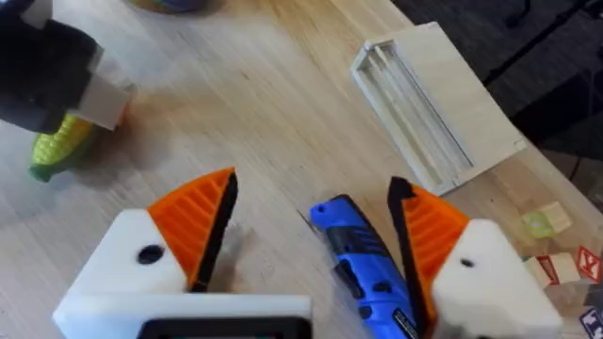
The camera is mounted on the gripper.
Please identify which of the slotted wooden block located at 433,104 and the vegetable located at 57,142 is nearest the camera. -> vegetable
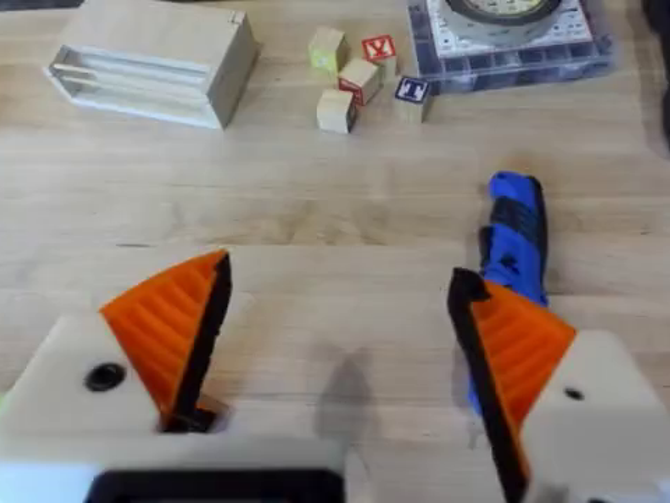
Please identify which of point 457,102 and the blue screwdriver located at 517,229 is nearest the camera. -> blue screwdriver located at 517,229
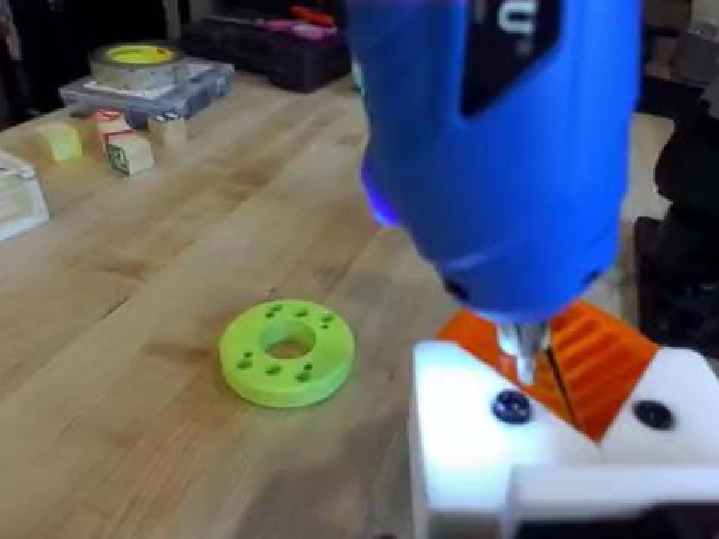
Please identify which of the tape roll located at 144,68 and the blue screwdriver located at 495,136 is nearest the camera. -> blue screwdriver
